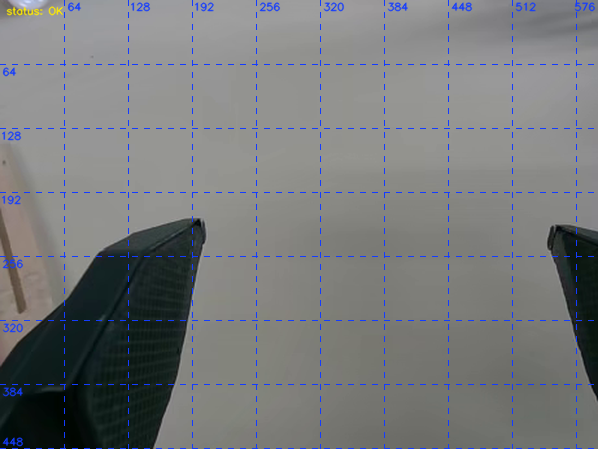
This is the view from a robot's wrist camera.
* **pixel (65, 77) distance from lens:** 321 millimetres
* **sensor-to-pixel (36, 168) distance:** 232 millimetres
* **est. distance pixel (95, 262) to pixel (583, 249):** 81 millimetres
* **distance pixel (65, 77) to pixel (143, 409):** 300 millimetres
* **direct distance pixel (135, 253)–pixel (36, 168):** 183 millimetres
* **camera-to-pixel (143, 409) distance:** 72 millimetres
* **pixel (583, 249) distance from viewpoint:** 88 millimetres
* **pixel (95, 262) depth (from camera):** 75 millimetres
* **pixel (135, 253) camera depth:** 75 millimetres
